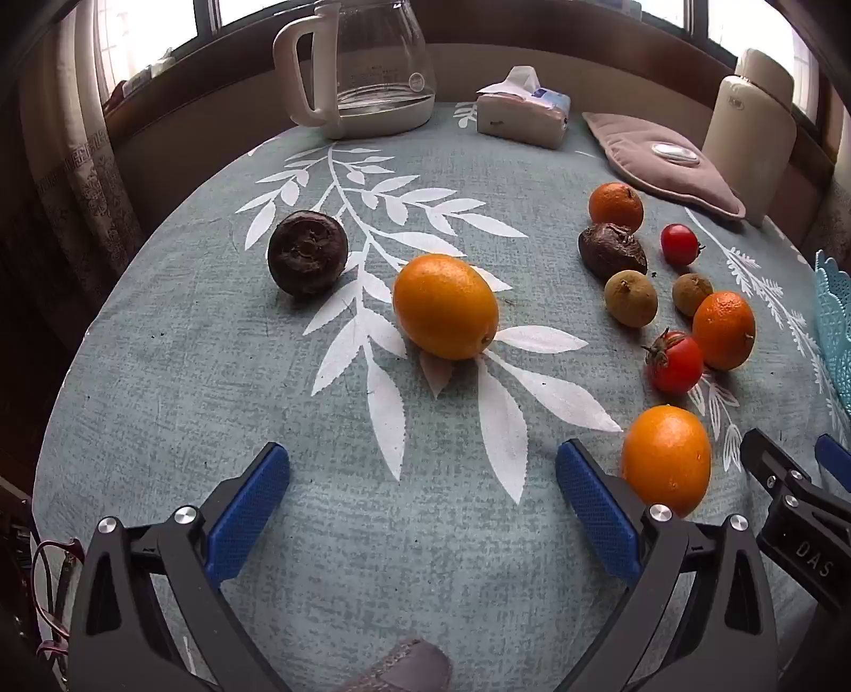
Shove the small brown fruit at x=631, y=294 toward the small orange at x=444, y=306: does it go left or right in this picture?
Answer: left
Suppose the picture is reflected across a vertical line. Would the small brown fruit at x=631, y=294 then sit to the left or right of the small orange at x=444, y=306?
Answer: left
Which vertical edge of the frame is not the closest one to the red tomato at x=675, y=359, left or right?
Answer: left
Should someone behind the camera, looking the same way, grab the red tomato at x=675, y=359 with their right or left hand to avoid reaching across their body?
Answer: right
